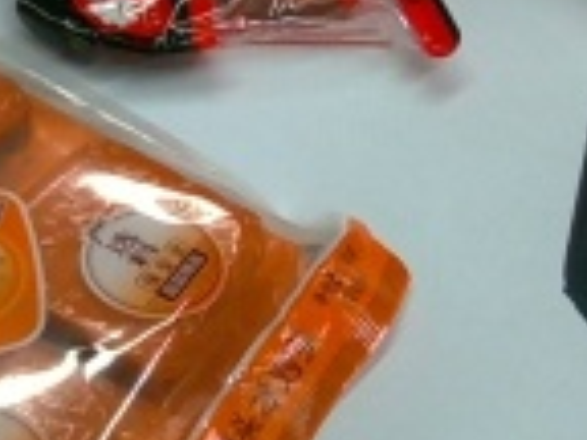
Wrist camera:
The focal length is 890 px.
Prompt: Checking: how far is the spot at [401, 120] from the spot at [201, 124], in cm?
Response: Estimated: 6.9 cm.

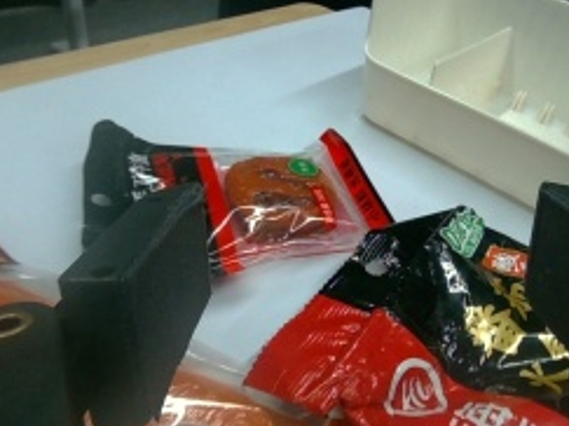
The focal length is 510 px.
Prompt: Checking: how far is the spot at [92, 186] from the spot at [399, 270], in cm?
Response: Estimated: 15.5 cm.

